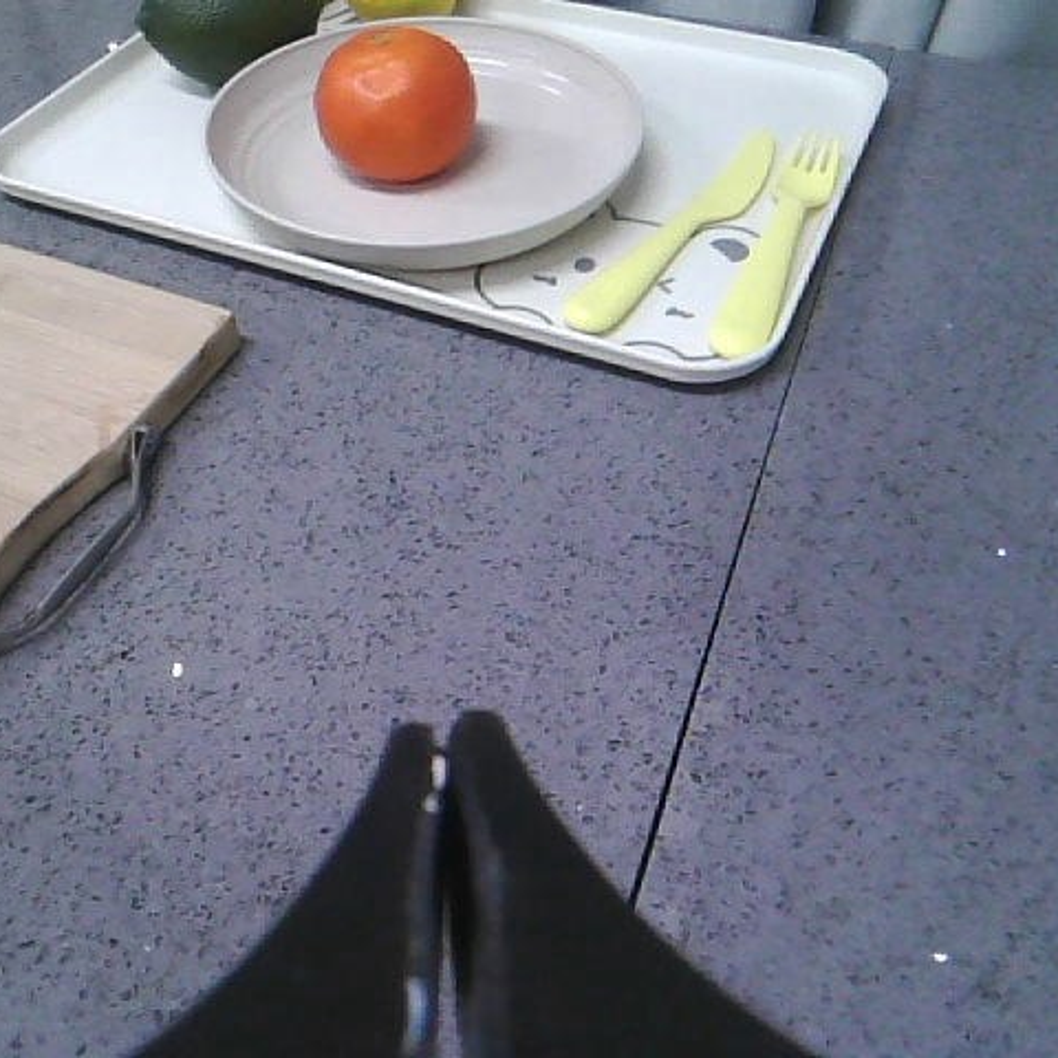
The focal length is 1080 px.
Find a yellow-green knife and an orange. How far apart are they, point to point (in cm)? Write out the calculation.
Yellow-green knife: pixel (600, 307), depth: about 42.6 cm
Orange: pixel (393, 98), depth: about 45.7 cm
Offset across the image: about 12.4 cm
Depth offset = 45.7 - 42.6 = 3.1 cm
Total distance = sqrt(offset across the image^2 + depth offset^2) = sqrt(12.4^2 + 3.1^2) = 12.8 cm
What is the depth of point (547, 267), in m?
0.457
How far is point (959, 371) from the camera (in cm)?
41.1
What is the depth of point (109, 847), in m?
0.294
